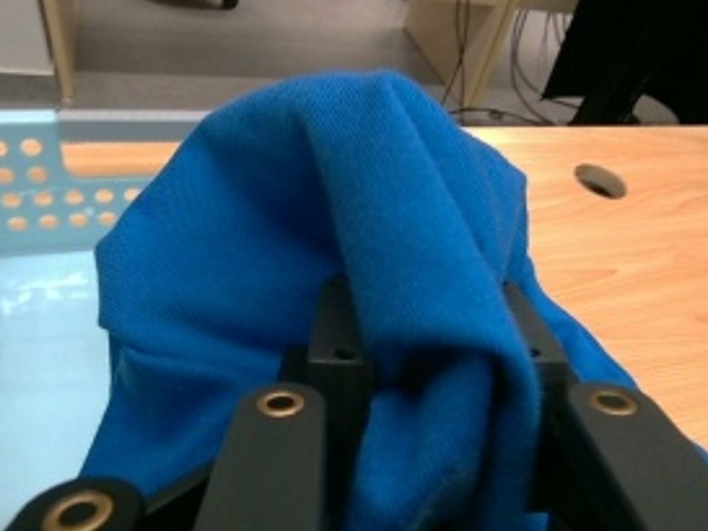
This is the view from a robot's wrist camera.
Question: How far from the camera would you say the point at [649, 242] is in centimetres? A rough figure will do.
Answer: 45

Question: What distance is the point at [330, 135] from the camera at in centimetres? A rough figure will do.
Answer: 9

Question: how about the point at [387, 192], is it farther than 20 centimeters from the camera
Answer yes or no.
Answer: no

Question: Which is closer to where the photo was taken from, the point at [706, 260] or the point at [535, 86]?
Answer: point at [706, 260]

